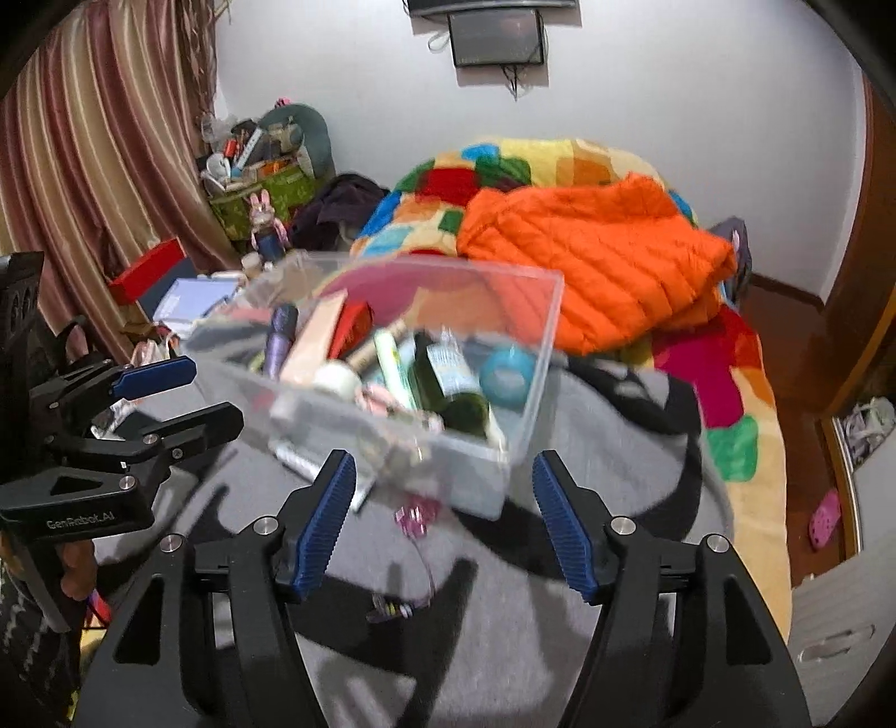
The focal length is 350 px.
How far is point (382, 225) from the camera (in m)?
0.76
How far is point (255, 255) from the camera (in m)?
1.01
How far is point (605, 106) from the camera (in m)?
1.07
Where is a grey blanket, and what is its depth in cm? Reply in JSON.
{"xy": [496, 651], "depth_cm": 12.6}
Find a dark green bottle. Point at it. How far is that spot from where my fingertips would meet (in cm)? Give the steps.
Where the fingertips would meet: at (443, 467), depth ≈ 12.9 cm
Dark green bottle: at (443, 382), depth ≈ 20.5 cm
Forward = object depth - fingertip depth = 20.5 - 12.9 = 7.6 cm
Right of the fingertips ≈ 0.0 cm
Down from the fingertips ≈ -3.0 cm
Straight-line distance = √(forward² + right² + down²) = √(7.6² + 0.0² + (-3.0)²) = 8.2 cm
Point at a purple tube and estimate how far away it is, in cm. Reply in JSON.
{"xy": [284, 320], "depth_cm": 28.0}
